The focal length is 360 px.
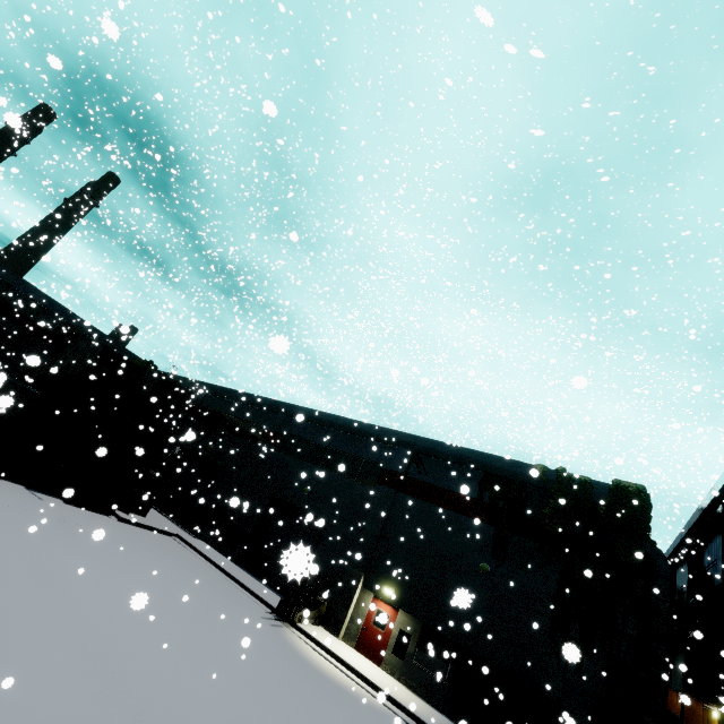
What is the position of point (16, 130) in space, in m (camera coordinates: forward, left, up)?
(11.35, 10.84, 7.25)

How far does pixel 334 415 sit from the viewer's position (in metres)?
25.7

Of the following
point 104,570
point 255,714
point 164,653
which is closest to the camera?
point 255,714

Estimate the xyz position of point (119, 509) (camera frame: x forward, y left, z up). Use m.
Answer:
(21.09, 14.14, -8.60)

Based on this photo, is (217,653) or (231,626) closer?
(217,653)

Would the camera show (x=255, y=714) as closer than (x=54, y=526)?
Yes

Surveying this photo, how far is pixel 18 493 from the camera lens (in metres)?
16.1

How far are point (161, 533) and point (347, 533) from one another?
11406 mm

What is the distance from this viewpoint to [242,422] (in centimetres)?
3009

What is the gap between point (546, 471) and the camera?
17594 millimetres

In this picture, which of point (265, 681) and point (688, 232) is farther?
point (688, 232)

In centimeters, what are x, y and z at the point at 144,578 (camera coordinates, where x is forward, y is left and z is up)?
(1366, 822, -818)

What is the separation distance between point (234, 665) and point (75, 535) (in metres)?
8.92

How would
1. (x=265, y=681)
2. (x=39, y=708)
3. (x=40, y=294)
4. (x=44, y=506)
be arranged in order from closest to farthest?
(x=39, y=708) → (x=265, y=681) → (x=44, y=506) → (x=40, y=294)

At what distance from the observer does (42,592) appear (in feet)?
30.7

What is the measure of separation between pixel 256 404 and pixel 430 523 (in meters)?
17.5

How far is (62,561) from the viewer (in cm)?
1167

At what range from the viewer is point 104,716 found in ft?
21.1

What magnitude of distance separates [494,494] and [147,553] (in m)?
16.8

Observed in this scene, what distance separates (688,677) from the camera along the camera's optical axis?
24781 millimetres

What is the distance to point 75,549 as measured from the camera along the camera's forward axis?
13.1m

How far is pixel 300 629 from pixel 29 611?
36.8 feet

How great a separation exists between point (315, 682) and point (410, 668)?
5.70 meters
